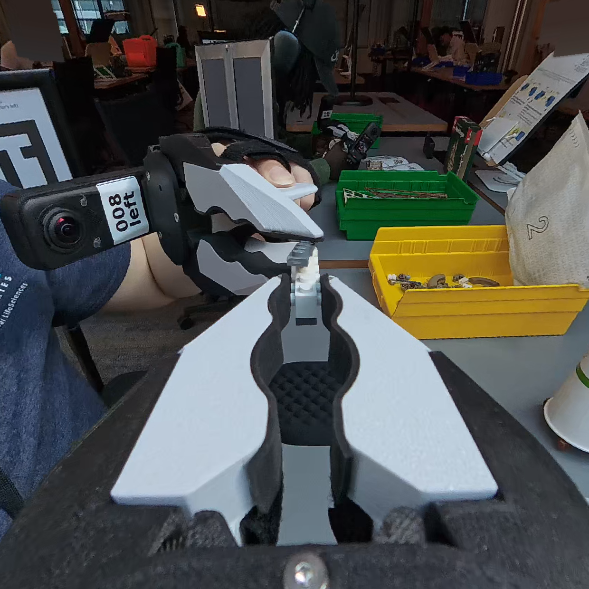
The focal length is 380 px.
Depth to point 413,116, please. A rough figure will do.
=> 195 centimetres
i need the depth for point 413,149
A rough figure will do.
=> 160 centimetres
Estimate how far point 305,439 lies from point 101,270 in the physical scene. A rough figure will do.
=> 29 centimetres
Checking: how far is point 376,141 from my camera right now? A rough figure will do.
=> 160 centimetres
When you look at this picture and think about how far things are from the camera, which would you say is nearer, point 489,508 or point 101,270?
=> point 489,508
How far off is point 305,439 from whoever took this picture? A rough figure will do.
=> 44 centimetres
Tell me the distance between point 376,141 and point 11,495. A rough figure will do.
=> 163 centimetres
